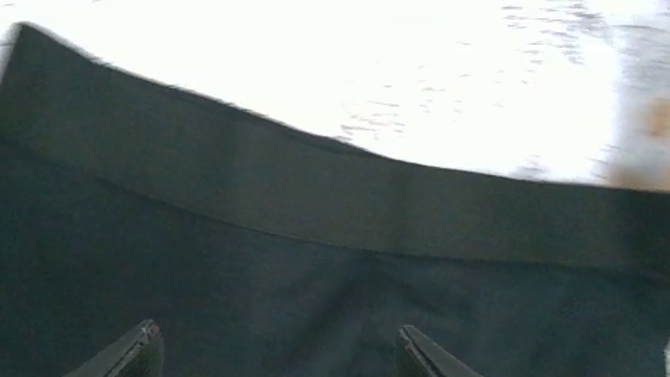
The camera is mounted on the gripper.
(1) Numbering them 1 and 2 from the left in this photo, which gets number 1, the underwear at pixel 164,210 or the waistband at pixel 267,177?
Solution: the underwear
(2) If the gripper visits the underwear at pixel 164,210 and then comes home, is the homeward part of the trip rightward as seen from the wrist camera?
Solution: yes
